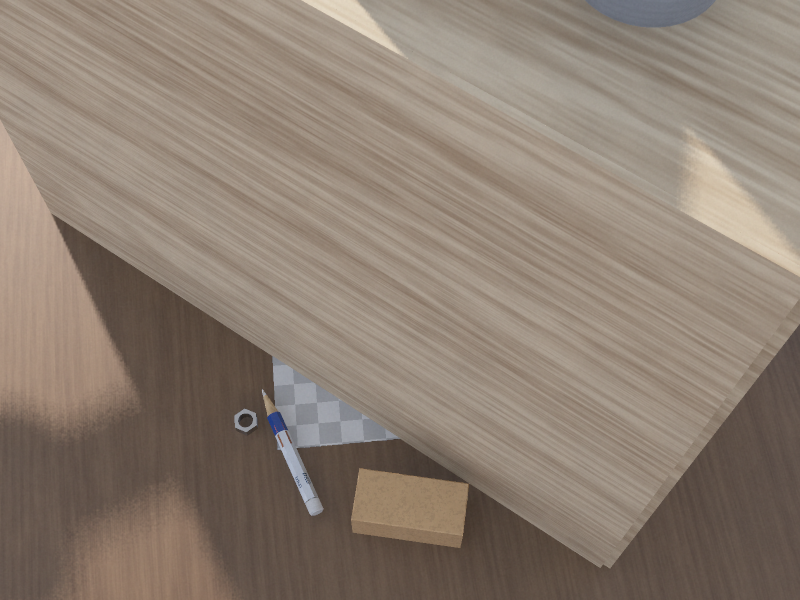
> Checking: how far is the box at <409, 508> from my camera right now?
The box at <409, 508> sits about 81.0 cm away.
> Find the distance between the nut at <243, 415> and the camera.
It's 87.3 cm away.
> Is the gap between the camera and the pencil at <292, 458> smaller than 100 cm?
Yes.
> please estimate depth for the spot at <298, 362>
Looks like 87.0 cm.
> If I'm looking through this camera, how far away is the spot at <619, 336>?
Maybe 53.0 cm.
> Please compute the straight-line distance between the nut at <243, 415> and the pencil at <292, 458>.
5.2 cm or so.
